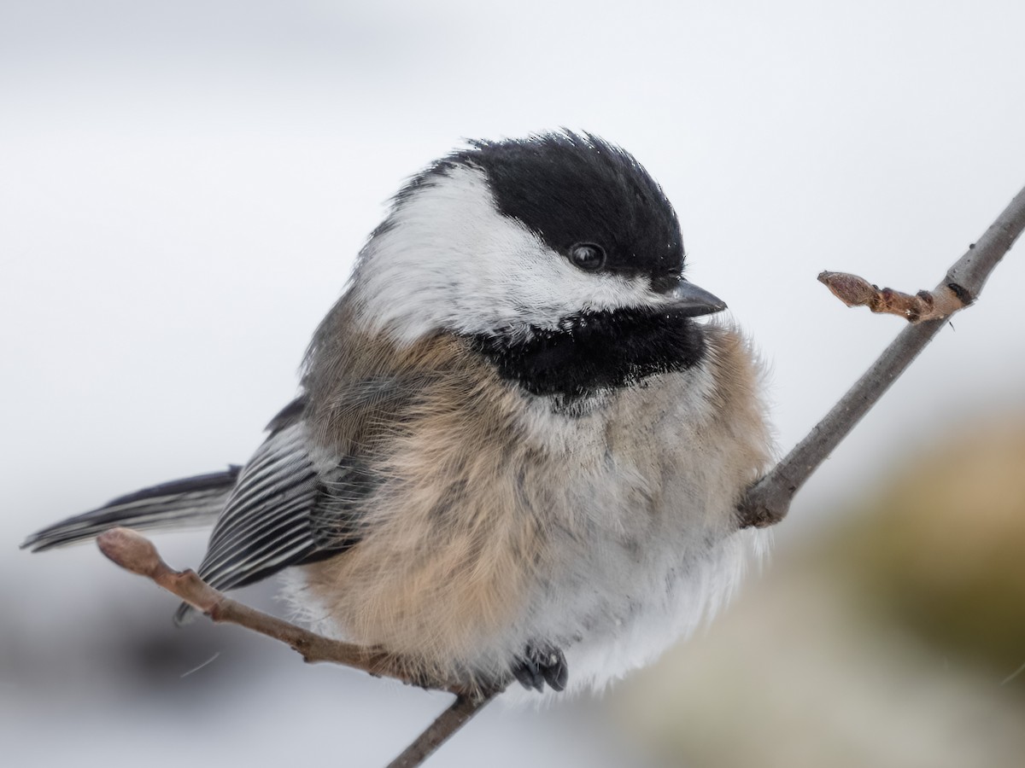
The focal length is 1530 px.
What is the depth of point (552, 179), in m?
0.17
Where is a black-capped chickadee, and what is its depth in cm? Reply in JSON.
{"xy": [499, 434], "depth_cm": 16.1}
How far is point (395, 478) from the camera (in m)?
0.17
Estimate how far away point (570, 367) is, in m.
0.16
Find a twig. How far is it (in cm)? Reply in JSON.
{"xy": [235, 611], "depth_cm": 14.1}
